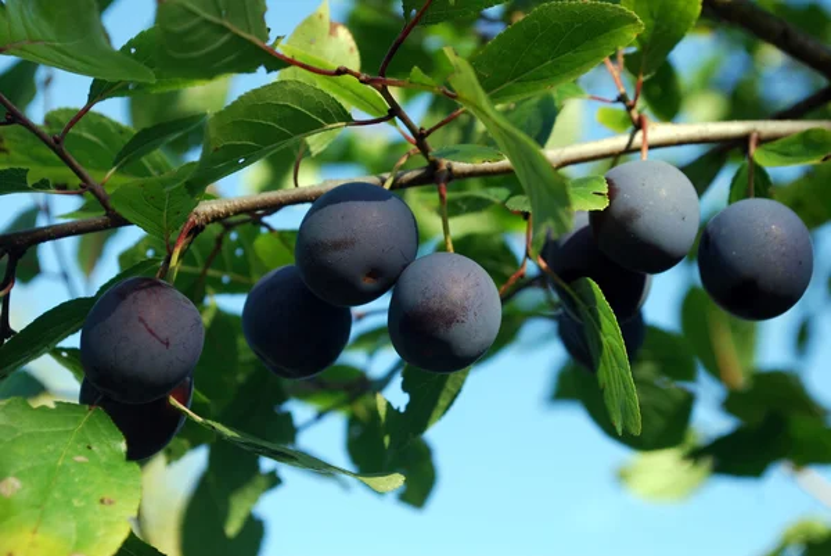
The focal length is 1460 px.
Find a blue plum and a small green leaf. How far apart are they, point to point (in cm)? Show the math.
Blue plum: pixel (140, 340), depth ≈ 35.4 cm
Small green leaf: pixel (294, 455), depth ≈ 35.5 cm
Offset in the image plane ≈ 4.7 cm
Depth offset = 35.5 - 35.4 = 0.1 cm
Distance = sqrt(offset in the image plane^2 + depth offset^2) = sqrt(4.7^2 + 0.1^2) = 4.7 cm
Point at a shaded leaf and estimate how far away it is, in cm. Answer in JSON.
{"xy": [520, 157], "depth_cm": 33.0}
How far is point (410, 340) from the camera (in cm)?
36.8
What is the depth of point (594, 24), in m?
0.364
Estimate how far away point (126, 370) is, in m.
0.353
